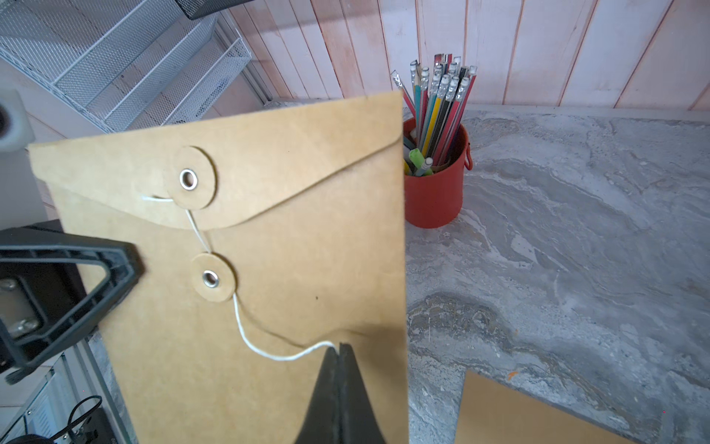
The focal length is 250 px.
Range to pixel [164, 254] (cm)? It's roughly 11.8 cm from the lens.
Pixel [430, 46] or pixel [607, 363], which one's closer? Pixel [607, 363] sits closer.
What's the distance from my viewpoint to pixel [509, 259] (cm)? Pixel [509, 259] sits about 31.1 cm away.
